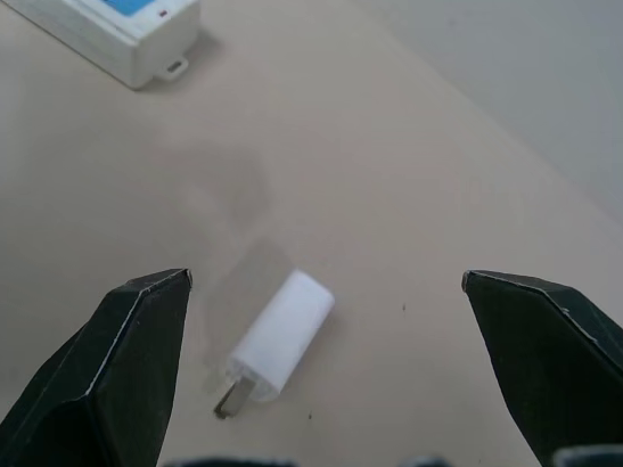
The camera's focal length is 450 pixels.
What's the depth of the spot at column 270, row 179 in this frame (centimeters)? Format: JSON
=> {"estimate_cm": 26.4}
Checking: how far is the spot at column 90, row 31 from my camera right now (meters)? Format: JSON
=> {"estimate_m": 0.235}
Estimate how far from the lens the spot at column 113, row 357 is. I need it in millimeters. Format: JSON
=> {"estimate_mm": 61}
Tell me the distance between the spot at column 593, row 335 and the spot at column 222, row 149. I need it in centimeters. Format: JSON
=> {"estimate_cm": 22.4}
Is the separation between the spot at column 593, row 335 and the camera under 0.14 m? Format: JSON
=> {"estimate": true}
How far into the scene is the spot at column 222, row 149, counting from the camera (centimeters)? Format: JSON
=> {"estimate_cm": 26.0}
